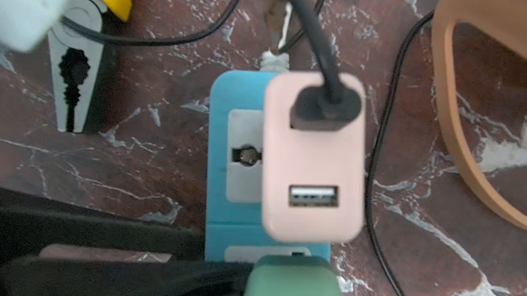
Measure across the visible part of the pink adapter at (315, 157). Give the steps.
True span ≈ 2.6 cm
Edges: (262, 156), (364, 158)
Span in pixels = sqrt((364 - 262)^2 + (158 - 156)^2) = 102 px
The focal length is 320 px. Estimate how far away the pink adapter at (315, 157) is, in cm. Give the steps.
Distance from the camera = focal length * true span / span in pixels = 320 * 2.6 / 102 = 8.2 cm
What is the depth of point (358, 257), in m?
0.156
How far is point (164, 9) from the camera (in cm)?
15.2
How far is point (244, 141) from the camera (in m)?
0.123
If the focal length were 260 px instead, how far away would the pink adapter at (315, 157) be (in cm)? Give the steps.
Distance from the camera = focal length * true span / span in pixels = 260 * 2.6 / 102 = 6.6 cm
